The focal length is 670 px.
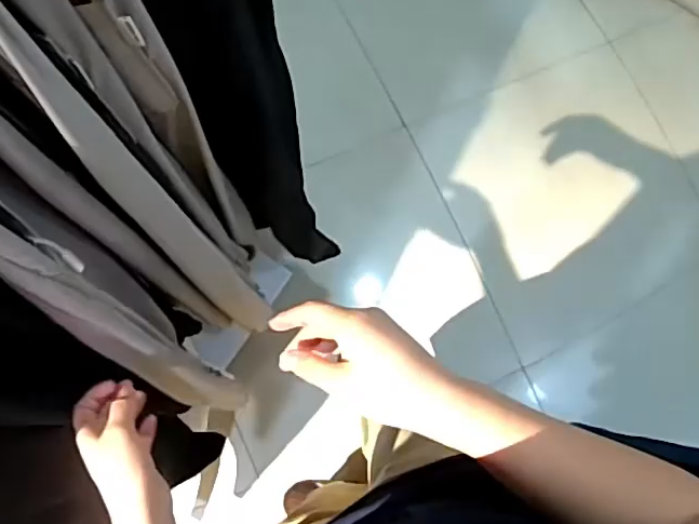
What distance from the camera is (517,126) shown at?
4.707 ft

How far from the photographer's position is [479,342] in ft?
4.633

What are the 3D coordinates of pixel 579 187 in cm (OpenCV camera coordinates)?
(51.8, -15.5, 142.3)

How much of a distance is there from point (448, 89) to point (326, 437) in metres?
0.807

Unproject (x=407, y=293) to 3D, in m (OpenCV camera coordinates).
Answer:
(0.122, 0.067, 1.401)

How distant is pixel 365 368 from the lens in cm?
40.7

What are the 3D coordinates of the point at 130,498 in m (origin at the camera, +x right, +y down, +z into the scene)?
(-0.149, 0.171, 0.432)

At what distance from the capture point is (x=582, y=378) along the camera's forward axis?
137.7 cm

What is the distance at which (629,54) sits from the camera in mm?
1458

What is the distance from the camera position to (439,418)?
40.0cm

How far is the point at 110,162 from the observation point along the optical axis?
16.31 inches

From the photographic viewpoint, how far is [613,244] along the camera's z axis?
1.442 metres

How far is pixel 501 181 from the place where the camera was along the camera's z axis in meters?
1.430
